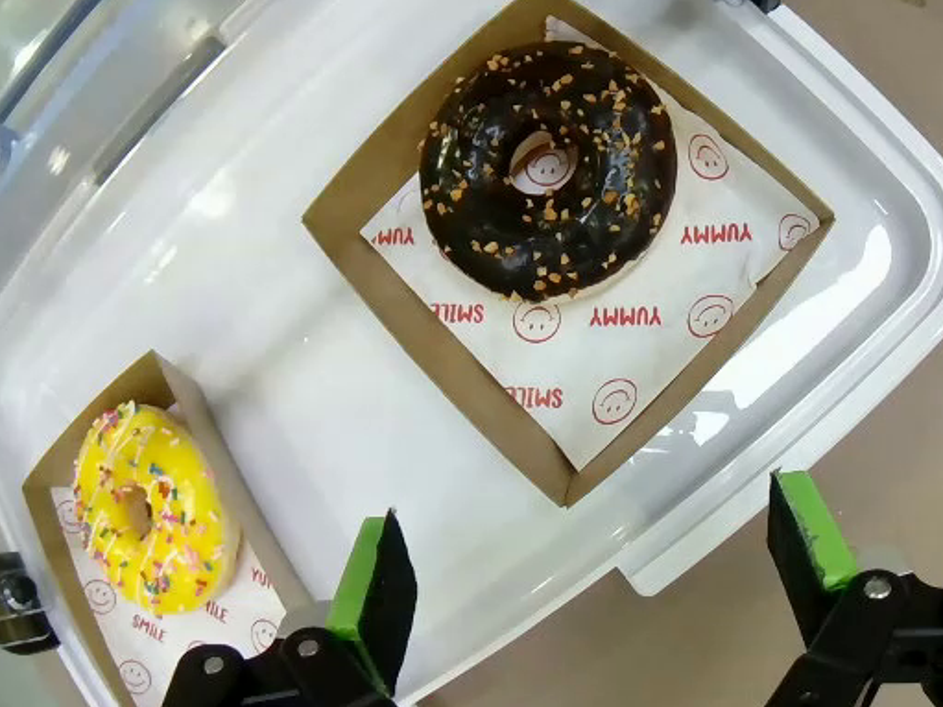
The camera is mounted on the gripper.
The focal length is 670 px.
From this photo, how wide is the chocolate donut located at <530, 248>? Reply in plain English.
My estimate is 8.9cm.
When you look at this picture and think about how far things are from the camera, which would you say is nearer, the white tray located at <185, 259> or the yellow donut located at <165, 536>? Reply in plain English.
The yellow donut, it seems.
the cardboard box located at <382, 165> how wide
Reply in plain English.
Around 14.8cm, I'd say.
